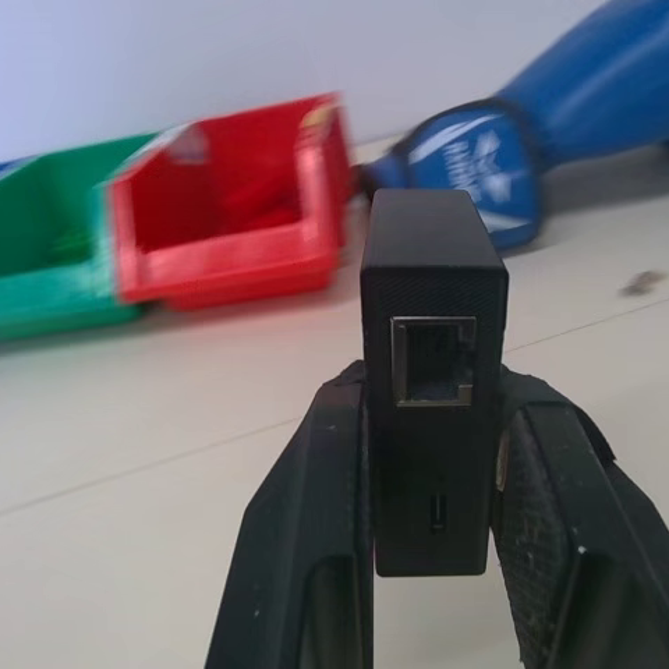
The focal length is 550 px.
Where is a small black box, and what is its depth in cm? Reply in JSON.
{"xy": [432, 275], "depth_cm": 7.2}
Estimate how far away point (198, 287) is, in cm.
31.2
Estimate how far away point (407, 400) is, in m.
0.078
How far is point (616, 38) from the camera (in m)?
0.316
